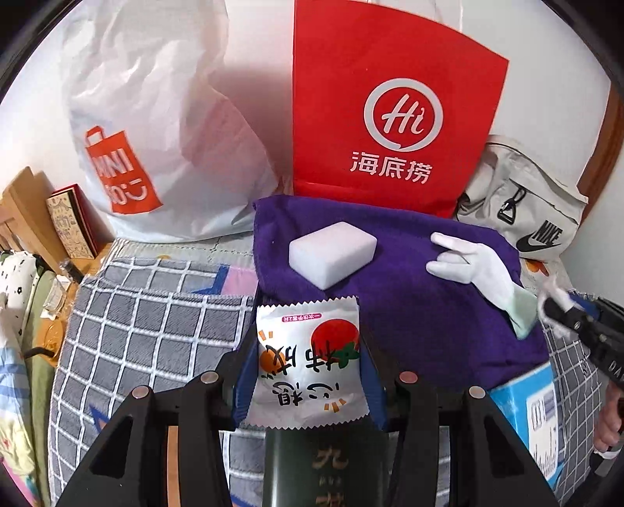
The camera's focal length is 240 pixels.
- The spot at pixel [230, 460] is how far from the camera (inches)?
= 5.7
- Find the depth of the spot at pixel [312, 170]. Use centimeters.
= 26.3
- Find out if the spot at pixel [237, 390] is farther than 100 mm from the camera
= No
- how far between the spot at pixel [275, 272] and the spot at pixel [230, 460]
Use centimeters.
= 17.6
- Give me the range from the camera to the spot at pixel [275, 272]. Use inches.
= 8.7
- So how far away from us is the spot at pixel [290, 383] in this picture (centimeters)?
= 9.9
